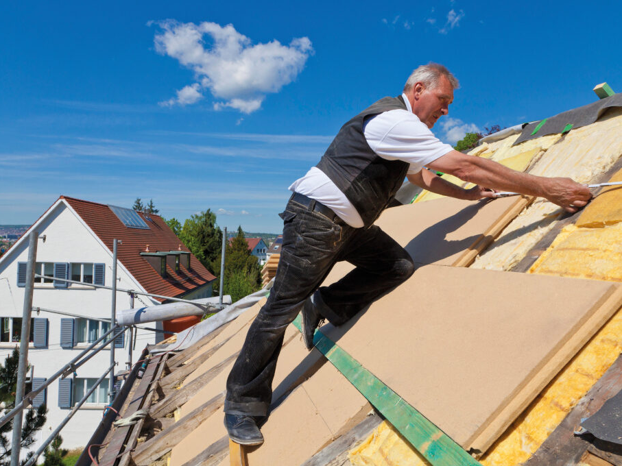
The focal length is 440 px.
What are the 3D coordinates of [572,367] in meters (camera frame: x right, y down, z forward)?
(0.73, 0.37, 1.22)

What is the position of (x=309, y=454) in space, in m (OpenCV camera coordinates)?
(-0.01, 0.79, 1.55)

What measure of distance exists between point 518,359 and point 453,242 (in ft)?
4.31

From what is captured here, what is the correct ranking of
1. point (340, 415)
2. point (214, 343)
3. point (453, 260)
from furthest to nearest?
point (214, 343) > point (453, 260) > point (340, 415)

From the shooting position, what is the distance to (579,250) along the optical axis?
171cm

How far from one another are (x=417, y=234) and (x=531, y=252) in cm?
107

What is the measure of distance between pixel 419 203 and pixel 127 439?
9.42 ft

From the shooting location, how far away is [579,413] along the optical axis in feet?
3.62

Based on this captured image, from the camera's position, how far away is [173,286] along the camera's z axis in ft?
68.8

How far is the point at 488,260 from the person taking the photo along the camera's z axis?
7.24ft

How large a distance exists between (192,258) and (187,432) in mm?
25695

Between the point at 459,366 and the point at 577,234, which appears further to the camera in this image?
the point at 577,234

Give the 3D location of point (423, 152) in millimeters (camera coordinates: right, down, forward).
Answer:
(489, -351, 1907)

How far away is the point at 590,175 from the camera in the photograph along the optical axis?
228 cm

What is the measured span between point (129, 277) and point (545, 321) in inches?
720

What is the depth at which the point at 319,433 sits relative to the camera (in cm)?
163

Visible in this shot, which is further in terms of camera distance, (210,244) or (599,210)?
(210,244)

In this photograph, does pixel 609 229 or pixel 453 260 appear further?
pixel 453 260

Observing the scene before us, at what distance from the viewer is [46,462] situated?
866 centimetres

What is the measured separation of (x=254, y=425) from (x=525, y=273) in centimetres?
134

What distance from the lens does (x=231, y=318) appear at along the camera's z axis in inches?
215

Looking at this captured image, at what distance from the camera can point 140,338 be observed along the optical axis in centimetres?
1837

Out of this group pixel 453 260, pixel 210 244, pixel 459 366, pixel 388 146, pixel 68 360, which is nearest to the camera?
pixel 459 366
